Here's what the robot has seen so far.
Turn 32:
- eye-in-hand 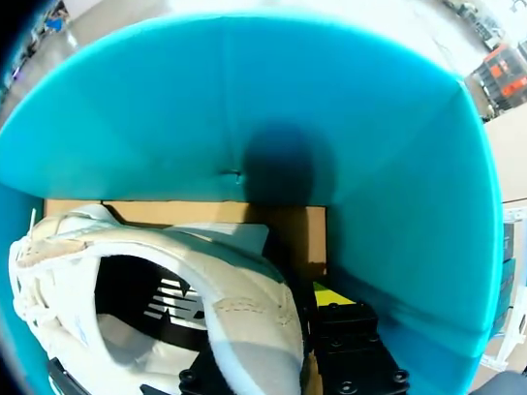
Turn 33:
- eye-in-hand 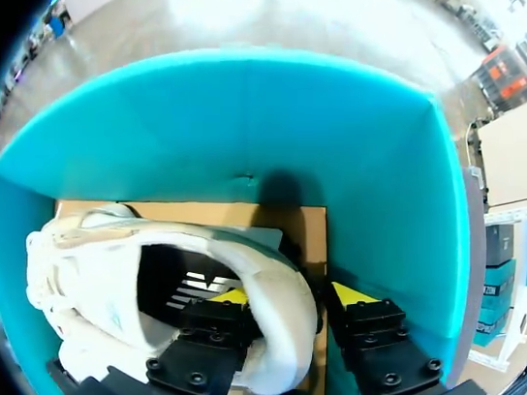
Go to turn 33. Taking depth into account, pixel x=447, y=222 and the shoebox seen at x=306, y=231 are 5.1 inches apart.
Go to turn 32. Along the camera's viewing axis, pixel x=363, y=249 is 3.9 inches out.
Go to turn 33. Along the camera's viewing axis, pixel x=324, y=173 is 4.5 inches out.
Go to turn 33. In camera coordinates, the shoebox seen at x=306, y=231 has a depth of 6.8 inches.
